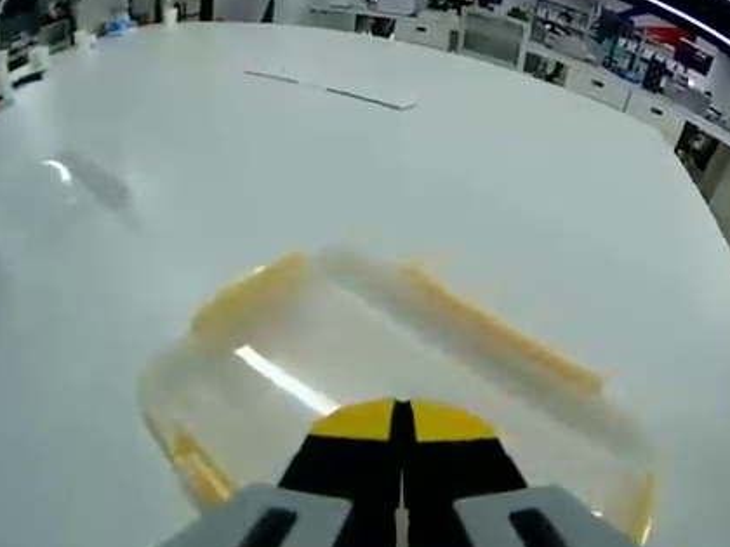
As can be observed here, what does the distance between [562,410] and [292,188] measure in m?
0.225

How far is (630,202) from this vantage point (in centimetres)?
31.5

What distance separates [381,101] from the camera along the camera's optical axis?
1.402 feet

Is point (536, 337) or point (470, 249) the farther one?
point (470, 249)

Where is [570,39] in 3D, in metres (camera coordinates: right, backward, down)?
(1.544, -2.033, -1.782)

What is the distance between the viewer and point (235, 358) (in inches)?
6.08

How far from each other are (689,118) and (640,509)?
2.636 meters

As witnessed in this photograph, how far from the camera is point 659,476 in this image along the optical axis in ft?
0.366

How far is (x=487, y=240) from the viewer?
236mm

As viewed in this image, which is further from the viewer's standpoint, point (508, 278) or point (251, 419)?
point (508, 278)

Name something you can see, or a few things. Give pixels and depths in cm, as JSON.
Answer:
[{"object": "storage box", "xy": [400, 360], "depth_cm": 16.3}]

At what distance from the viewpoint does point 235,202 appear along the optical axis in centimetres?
24.1

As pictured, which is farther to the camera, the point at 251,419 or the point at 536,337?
the point at 536,337

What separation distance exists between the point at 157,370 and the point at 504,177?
1.013 feet

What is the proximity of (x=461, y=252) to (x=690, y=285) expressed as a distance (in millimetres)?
215

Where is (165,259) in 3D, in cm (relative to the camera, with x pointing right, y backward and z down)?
(-11.8, -19.3, -0.6)

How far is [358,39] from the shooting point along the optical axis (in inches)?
34.01

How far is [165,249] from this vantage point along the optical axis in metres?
0.200
